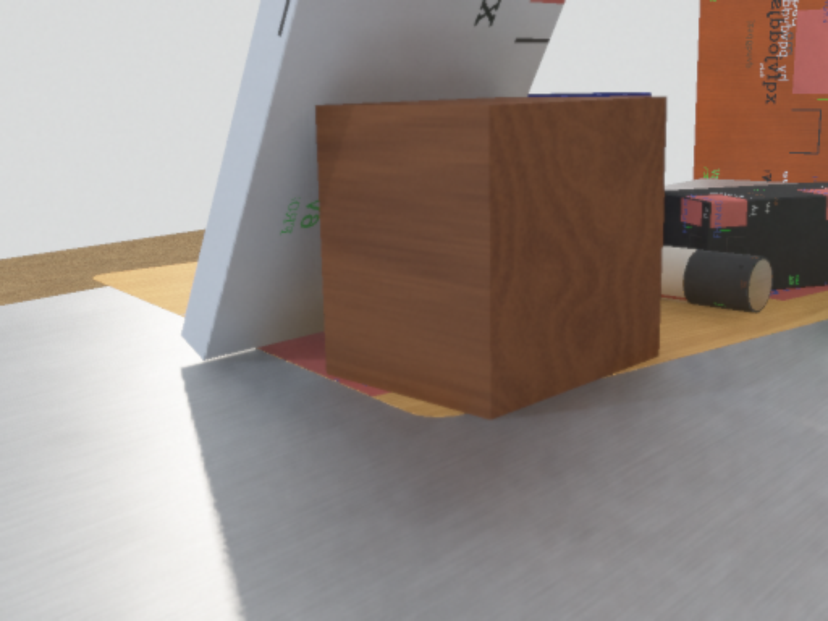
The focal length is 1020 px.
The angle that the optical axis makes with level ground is 13 deg.
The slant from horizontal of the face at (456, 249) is 90 deg.
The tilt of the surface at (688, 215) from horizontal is 90 deg.
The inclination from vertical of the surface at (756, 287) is 1 deg.
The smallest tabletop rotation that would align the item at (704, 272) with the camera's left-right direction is 43 deg.
